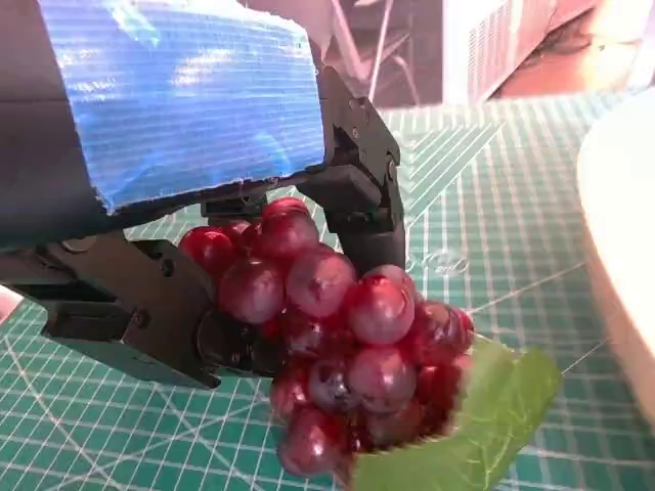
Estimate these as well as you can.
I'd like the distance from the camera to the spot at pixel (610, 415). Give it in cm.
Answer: 13.4 centimetres or so.
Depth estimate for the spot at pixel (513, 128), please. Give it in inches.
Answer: Depth: 11.2 inches.
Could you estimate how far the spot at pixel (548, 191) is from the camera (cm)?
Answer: That's 22.6 centimetres.
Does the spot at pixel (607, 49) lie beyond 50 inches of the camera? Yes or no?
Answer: Yes.
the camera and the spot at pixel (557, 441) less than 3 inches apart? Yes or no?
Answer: No.
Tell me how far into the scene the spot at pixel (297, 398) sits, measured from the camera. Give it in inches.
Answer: Close to 4.0 inches.
